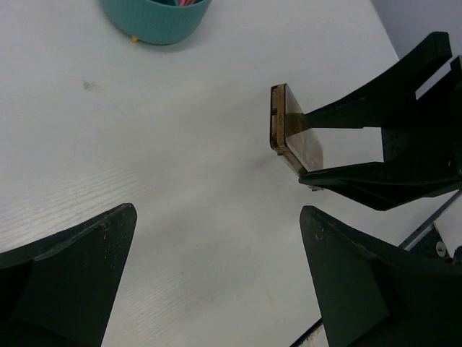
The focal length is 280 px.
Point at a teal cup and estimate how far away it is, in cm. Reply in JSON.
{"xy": [157, 22], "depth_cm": 33.4}
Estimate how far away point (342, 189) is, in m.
0.253
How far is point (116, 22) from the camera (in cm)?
35.3
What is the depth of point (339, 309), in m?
0.098
